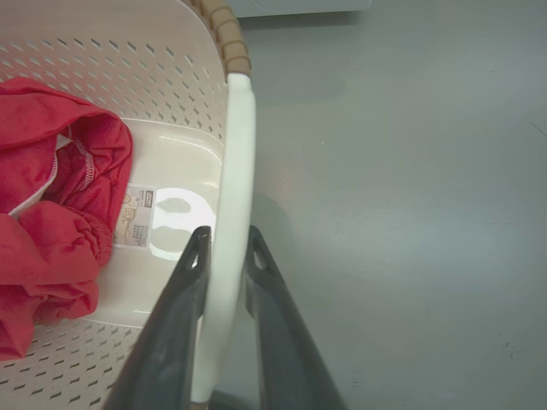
Prompt: Find the depth of pixel column 280, row 146. Reply in plain English.
Response: It's 25.0 cm away.

Prompt: Find the depth of pixel column 531, row 25. Reply in plain English.
Response: It's 36.8 cm away.

Prompt: Find the depth of pixel column 127, row 186. Reply in plain English.
Response: It's 23.2 cm away.

Prompt: Find the depth of pixel column 77, row 155. Reply in plain English.
Response: It's 21.3 cm away.

Prompt: Find the depth of pixel column 78, row 151. Reply in plain English.
Response: It's 21.4 cm away.

Prompt: Find the depth of pixel column 117, row 142. Reply in plain English.
Response: It's 22.2 cm away.

